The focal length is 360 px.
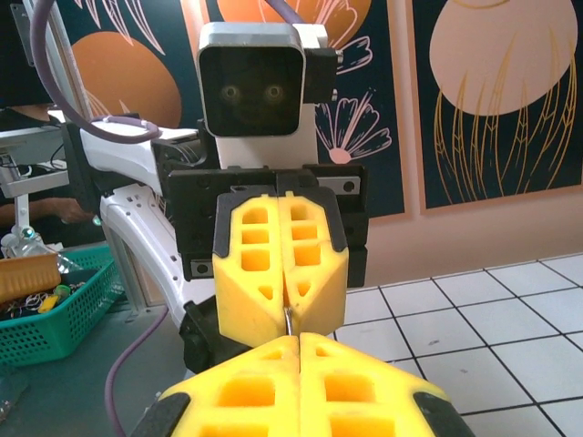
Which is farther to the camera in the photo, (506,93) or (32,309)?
(506,93)

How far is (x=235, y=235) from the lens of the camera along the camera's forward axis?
0.137 meters

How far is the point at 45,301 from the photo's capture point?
2.005 ft

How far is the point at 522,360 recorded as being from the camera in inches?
17.63

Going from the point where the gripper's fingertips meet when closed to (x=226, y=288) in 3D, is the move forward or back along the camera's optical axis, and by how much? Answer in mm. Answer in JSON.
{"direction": "forward", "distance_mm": 33}

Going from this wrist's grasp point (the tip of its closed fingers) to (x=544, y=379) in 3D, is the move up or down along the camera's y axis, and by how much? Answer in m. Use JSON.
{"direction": "down", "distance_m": 0.149}

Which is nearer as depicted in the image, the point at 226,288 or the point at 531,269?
the point at 226,288

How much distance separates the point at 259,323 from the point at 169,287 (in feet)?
1.082

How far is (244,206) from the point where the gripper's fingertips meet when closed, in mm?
74

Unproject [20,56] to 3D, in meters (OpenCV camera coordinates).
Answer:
(-0.545, -0.333, 0.718)

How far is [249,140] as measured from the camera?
0.183 m

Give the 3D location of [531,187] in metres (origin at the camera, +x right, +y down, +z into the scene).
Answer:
(0.477, -0.070, 0.708)

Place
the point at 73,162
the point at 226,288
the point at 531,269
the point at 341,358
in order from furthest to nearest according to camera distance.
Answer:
the point at 531,269 → the point at 73,162 → the point at 226,288 → the point at 341,358

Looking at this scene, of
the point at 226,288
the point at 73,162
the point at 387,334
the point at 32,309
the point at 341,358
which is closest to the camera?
the point at 341,358

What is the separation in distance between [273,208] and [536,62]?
0.723 m

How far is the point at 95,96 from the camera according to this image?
2.165ft

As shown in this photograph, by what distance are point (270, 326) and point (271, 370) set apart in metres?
0.042

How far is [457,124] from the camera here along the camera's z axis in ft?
2.213

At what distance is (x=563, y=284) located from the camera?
58.5 centimetres

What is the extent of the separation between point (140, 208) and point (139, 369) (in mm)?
276

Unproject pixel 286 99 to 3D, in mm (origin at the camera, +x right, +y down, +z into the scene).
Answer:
(-2, -53, 155)

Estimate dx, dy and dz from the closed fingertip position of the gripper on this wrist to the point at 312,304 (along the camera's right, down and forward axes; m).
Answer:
(0.005, -0.008, 0.023)

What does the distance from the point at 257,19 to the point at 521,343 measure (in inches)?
25.51

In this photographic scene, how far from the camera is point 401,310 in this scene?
596 millimetres

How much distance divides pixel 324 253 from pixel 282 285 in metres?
0.020

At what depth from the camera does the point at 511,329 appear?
1.662ft

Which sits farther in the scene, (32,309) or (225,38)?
(32,309)
